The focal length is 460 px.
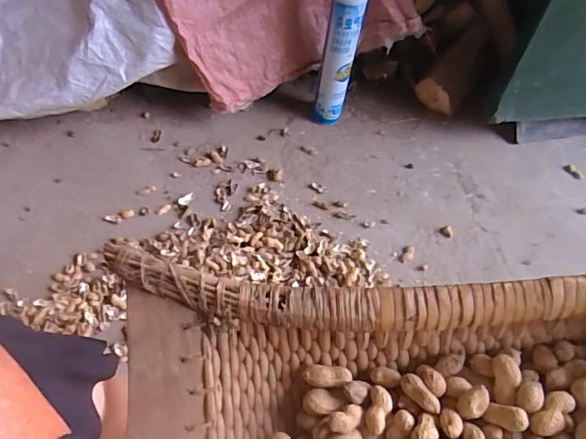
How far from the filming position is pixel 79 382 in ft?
0.958

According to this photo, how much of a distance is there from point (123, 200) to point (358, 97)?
0.635 m

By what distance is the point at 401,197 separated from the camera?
98.2cm

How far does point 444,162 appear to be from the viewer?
3.454ft

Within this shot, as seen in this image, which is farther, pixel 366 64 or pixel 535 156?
pixel 366 64

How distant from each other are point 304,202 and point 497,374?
64.6 centimetres

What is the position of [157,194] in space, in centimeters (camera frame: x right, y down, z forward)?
(-28.1, -5.2, 93.9)

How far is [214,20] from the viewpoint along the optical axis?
96.6cm

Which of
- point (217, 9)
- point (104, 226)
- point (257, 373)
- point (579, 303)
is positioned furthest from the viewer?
point (217, 9)

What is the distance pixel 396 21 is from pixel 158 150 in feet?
1.908

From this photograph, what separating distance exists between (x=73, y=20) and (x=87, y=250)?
1.556 ft

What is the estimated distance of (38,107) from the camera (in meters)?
0.908

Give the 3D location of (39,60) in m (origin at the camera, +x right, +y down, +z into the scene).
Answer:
(-0.520, -0.327, 0.916)

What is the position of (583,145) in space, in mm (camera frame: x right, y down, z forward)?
(644, -164, 1094)

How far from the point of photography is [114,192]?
0.931 meters

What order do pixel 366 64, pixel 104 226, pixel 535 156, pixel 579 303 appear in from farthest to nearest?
pixel 366 64 → pixel 535 156 → pixel 104 226 → pixel 579 303

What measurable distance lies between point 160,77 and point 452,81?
687mm

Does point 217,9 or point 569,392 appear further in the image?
point 217,9

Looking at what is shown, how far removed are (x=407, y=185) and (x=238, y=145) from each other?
1.244 feet

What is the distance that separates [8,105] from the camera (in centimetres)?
89.9

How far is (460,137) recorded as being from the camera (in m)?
1.097

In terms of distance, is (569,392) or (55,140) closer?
(569,392)

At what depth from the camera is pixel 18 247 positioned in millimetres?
816
